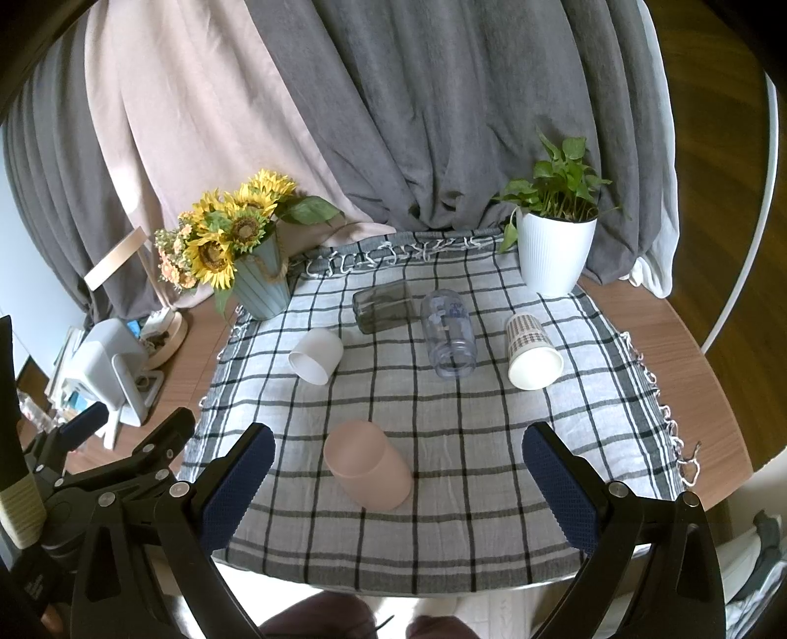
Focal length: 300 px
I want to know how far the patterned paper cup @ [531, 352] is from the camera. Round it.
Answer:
About 0.34m.
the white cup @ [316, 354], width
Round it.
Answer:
About 0.07m.
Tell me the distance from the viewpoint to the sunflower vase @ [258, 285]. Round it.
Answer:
About 0.51m.
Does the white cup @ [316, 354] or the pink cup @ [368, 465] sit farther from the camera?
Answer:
The white cup.
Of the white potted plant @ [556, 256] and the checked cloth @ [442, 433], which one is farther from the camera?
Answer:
The white potted plant.
